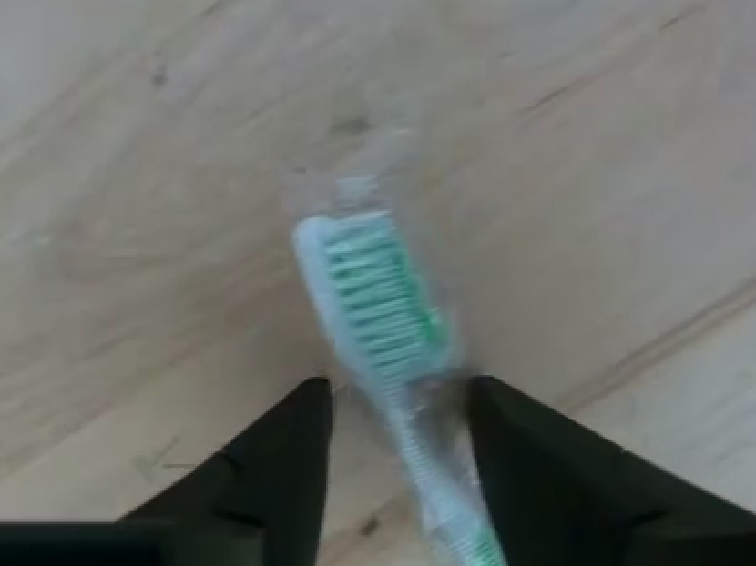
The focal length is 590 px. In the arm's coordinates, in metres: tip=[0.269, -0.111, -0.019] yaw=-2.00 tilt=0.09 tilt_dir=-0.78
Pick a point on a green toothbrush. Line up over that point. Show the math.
Green toothbrush: pixel (379, 306)
Where the gripper would land: (394, 395)
Error right in the picture: about -0.005 m
Error up in the picture: about 0.021 m
Picture right, in the arm's axes = (cos(yaw), sin(yaw)) = (cos(-2.00), sin(-2.00)) = (-0.416, -0.909)
Picture up, in the arm's axes = (-sin(yaw), cos(yaw)) = (0.909, -0.416)
Move = error right * picture right + error up * picture up = -0.005 * (-0.416, -0.909) + 0.021 * (0.909, -0.416) = (0.021, -0.004) m
Target = tip + move = (0.269, -0.111) + (0.021, -0.004) = (0.290, -0.115) m
Length of the move = sqrt(0.021^2 + (-0.004)^2) = 0.021 m
Already lined up (within 0.02 m)? 0.021 >= 0.02, so no
